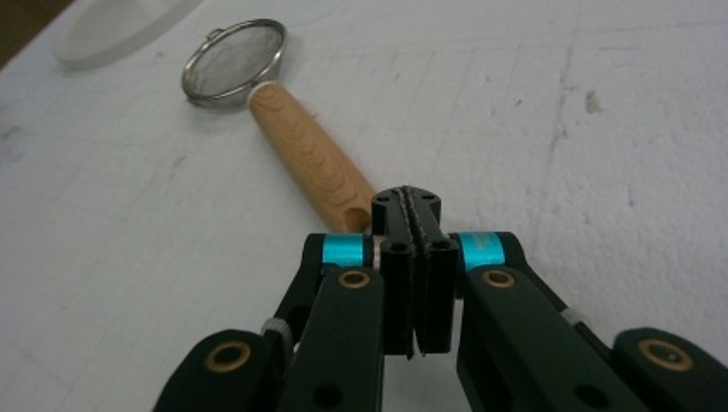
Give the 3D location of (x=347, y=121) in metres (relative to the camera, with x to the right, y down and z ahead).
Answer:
(-0.007, -0.039, 0.174)

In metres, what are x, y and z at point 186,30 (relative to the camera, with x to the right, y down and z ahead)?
(-0.145, -0.143, 0.303)

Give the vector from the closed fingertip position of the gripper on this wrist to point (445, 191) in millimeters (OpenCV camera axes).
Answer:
(21, -12, 23)

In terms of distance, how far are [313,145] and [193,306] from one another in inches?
3.19

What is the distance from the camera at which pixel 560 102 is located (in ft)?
0.451

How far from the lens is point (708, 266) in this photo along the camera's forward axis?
0.096 metres

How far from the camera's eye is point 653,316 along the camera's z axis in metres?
0.094

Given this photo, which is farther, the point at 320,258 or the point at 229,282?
the point at 229,282

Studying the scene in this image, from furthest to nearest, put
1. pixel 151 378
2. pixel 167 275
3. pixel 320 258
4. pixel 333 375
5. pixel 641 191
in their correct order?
pixel 167 275, pixel 151 378, pixel 641 191, pixel 320 258, pixel 333 375

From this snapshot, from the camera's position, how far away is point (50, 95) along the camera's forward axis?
1.106ft

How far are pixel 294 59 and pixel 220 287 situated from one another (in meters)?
0.139

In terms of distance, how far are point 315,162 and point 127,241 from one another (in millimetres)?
113

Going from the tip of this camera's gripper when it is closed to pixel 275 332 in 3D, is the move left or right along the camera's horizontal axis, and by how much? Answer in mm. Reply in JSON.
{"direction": "left", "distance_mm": 23}

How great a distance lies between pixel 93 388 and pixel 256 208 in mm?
94

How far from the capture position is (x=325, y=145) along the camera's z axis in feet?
0.498

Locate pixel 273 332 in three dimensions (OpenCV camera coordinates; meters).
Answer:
(-0.015, 0.021, 0.061)

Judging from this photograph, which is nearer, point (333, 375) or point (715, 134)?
point (333, 375)

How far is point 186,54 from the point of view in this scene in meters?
0.278

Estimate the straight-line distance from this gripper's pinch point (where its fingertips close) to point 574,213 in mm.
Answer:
56

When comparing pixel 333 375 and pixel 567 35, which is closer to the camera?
pixel 333 375

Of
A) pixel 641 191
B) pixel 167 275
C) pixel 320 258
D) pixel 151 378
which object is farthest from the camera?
pixel 167 275

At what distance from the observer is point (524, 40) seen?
16.1 centimetres

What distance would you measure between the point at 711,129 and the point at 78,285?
10.37 inches

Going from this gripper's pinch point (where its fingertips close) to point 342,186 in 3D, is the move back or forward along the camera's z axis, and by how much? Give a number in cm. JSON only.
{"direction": "forward", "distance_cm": 2.3}

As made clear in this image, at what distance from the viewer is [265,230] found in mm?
157

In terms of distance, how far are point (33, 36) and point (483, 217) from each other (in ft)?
6.390

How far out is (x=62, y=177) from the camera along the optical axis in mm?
247
